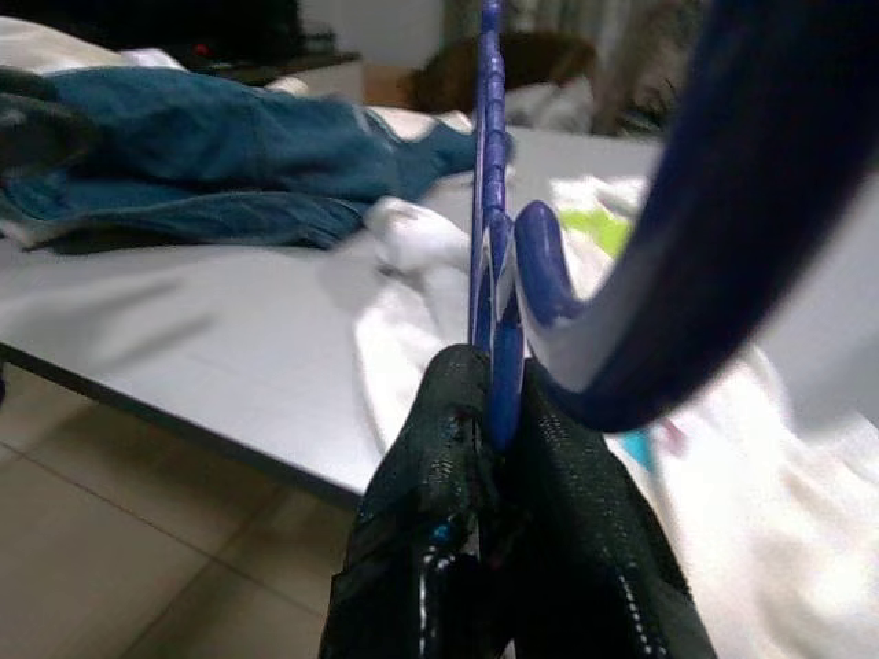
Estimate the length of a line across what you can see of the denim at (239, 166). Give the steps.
Real span ≈ 13.5 cm
Opposite edges: (238, 241), (241, 85)
Span in the image = √((241 - 238)² + (241 - 85)²) = 156 px
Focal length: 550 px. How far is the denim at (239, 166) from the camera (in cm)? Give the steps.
Depth = focal length × real span / span in the image = 550 × 13.5 / 156 = 47.6 cm
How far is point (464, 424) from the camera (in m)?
0.068
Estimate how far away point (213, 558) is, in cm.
94.5
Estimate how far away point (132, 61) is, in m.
0.654
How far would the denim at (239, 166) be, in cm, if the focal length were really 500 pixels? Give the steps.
Depth = focal length × real span / span in the image = 500 × 13.5 / 156 = 43.3 cm
